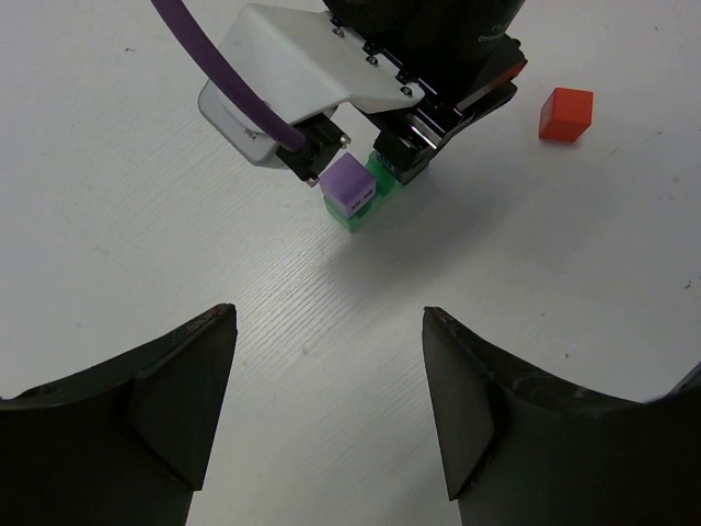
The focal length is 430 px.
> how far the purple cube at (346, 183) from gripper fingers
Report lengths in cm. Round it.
17 centimetres
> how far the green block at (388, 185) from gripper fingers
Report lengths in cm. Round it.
21 centimetres
